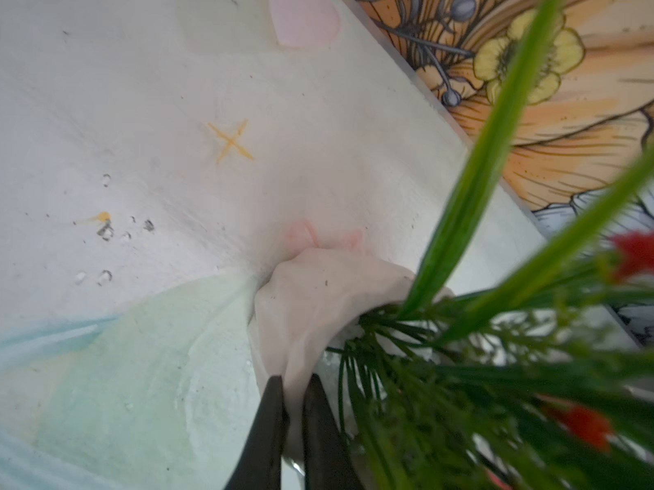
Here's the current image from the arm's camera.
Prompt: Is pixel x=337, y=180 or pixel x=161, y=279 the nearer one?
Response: pixel x=161, y=279

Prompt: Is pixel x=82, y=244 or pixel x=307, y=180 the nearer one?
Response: pixel x=82, y=244

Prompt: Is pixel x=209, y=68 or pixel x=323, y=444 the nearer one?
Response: pixel x=323, y=444

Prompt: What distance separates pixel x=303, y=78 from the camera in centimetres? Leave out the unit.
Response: 17.5

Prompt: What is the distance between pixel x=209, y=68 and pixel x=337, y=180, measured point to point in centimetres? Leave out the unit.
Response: 9.8

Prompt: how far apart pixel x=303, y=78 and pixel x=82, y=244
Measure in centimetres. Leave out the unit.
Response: 15.5

